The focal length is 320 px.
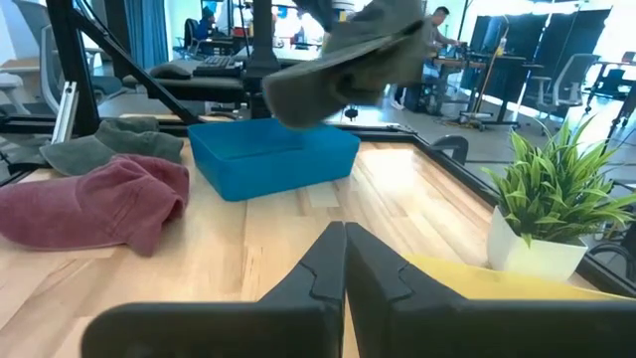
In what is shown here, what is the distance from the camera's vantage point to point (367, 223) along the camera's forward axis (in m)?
0.444

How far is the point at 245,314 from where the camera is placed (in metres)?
0.034

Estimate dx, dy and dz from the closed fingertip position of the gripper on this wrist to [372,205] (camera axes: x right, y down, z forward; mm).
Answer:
(76, 19, 381)

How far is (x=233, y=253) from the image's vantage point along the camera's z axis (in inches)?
14.34

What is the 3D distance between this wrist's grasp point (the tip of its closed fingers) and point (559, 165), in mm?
280

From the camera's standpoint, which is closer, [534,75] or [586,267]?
[586,267]

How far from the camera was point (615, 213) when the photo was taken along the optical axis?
27.2 centimetres

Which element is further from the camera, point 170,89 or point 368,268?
point 170,89

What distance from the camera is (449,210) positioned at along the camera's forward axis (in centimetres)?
49.7

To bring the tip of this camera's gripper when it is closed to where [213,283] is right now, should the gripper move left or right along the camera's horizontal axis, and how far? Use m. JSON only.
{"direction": "left", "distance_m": 0.111}

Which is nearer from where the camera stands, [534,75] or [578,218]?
[578,218]

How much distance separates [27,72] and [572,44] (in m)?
5.767

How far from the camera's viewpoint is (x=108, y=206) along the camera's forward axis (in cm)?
35.8

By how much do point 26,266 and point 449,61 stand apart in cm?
503.6

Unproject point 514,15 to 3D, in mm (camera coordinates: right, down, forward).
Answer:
(2670, -2217, 4264)

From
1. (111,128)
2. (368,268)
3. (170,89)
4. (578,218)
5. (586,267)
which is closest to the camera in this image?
(368,268)

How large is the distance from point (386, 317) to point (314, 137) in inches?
22.93

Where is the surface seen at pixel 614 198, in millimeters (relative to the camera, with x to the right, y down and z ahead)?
(258, 15, 274)

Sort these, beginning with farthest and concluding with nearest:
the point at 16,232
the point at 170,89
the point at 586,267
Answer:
1. the point at 170,89
2. the point at 586,267
3. the point at 16,232

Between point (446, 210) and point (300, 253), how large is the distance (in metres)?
0.256

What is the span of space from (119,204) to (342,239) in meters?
0.352

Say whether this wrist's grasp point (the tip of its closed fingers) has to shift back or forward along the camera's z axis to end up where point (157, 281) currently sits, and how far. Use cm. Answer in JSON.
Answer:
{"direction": "forward", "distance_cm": 20.5}

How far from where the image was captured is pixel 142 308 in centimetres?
3.4

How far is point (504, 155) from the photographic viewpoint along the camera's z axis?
11.605 feet

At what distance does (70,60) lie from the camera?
61.5 centimetres

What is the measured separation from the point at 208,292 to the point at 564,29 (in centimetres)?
542.6

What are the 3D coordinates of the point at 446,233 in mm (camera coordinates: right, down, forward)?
(179, 71, 437)
